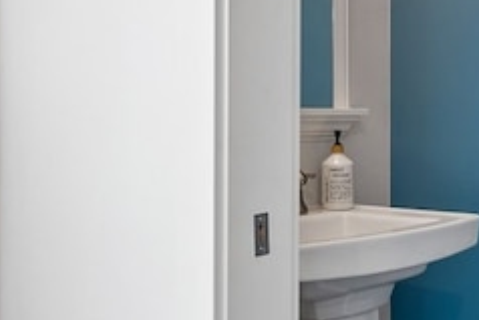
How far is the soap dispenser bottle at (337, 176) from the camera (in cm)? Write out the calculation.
Edge pixels: (337, 130), (337, 211)
True span: about 21.6 cm
Apparent span = 211 - 130 = 81 px
Focal length: about 880 px
Depth = focal length * true span / apparent span = 880 * 21.6 / 81 = 234.7 cm
